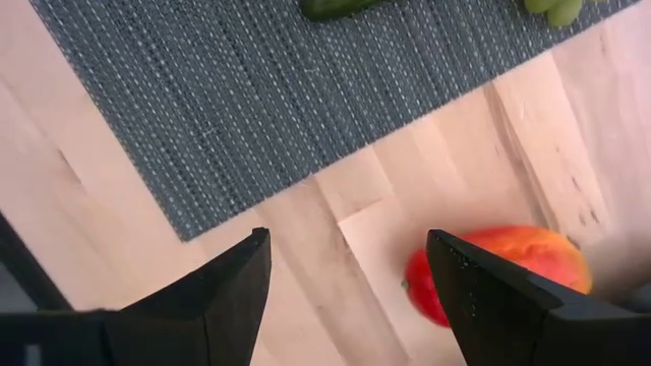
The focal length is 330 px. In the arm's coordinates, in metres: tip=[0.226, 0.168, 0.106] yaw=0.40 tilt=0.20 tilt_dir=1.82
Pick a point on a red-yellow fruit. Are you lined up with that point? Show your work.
Red-yellow fruit: at (541, 254)
Going straight down, the gripper lands at: (331, 183)
Error right in the image ≈ 0.126 m
Error up in the image ≈ -0.036 m
Image right, in the arm's axes = (cos(yaw), sin(yaw)) = (cos(0.40), sin(0.40)) = (0.921, 0.389)
Image up, in the arm's axes = (-sin(yaw), cos(yaw)) = (-0.389, 0.921)
Move = error right × image right + error up × image up = 0.126 × (0.921, 0.389) + (-0.036) × (-0.389, 0.921) = (0.130, 0.016) m
Target = tip + move = (0.226, 0.168) + (0.130, 0.016) = (0.356, 0.184) m
Distance to move = √(0.130² + 0.016²) = 0.131 m
Lined up (within 0.02 m)? 0.131 ≥ 0.02, so no
